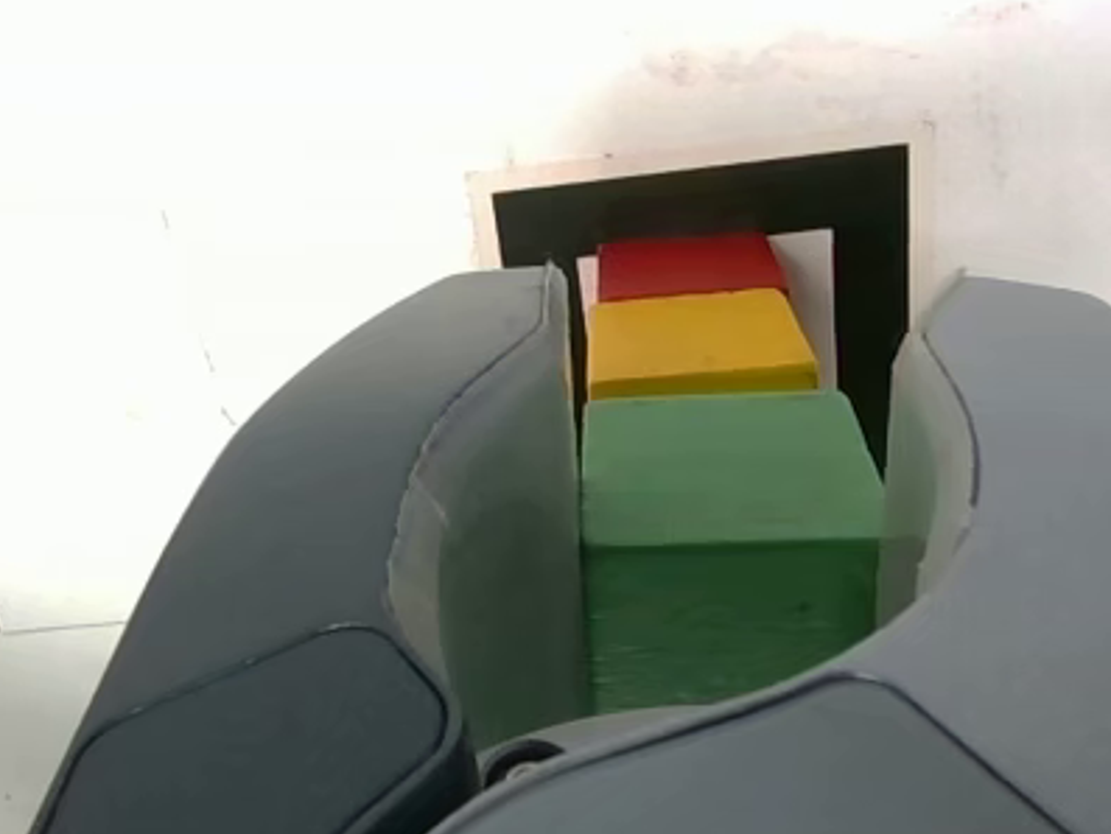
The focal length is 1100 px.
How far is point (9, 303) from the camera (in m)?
0.271
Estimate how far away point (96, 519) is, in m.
0.296
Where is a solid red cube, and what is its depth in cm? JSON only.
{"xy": [645, 267], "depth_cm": 24.4}
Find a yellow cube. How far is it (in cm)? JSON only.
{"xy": [689, 342], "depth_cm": 19.8}
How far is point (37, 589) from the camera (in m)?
0.306
